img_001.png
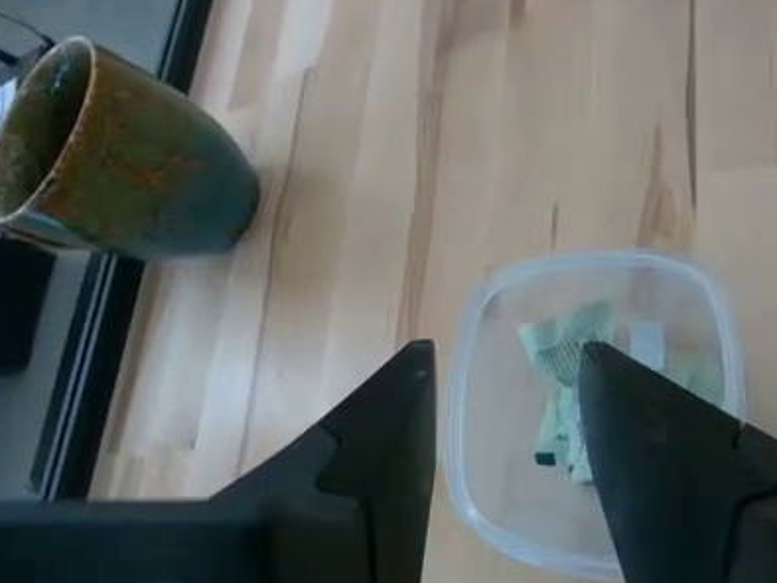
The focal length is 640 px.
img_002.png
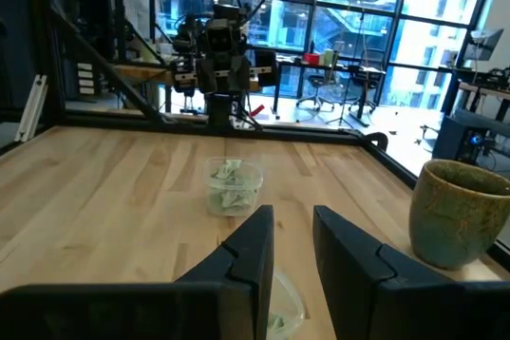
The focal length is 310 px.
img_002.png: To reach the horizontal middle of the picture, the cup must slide left.
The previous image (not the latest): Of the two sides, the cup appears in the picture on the left.
